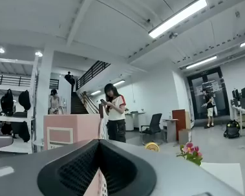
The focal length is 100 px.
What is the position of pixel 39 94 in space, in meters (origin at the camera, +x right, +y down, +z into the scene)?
(-1.501, -0.033, 1.394)

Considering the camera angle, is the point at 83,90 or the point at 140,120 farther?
the point at 83,90

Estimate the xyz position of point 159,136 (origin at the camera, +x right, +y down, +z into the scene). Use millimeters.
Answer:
(1278, 1290, 3292)

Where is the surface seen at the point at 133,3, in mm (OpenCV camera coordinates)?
(290, -1645, 1325)

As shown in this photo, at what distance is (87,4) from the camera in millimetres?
1045

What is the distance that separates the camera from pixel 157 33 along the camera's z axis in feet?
5.300

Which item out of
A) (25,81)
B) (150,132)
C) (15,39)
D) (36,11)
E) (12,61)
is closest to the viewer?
(12,61)

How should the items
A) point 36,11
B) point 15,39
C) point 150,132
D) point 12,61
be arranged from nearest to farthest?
point 12,61
point 36,11
point 15,39
point 150,132

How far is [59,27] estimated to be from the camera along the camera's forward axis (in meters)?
1.477

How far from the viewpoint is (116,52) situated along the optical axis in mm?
2783

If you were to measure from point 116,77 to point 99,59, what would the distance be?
2.295 m

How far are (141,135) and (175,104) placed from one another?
1481 mm

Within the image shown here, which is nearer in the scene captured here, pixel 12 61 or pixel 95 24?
pixel 12 61

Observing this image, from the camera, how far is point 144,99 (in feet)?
13.038

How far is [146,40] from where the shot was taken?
240.8 cm

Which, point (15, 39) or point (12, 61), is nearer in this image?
point (12, 61)

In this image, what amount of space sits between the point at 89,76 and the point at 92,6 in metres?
4.693

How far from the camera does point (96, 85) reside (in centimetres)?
533.9

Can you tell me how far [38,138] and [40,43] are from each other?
6.599ft

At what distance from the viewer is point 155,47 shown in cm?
242.9

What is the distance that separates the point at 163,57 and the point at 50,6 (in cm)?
356.0

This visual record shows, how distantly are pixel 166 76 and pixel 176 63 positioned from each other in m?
1.060

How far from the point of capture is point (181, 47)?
9.076 ft
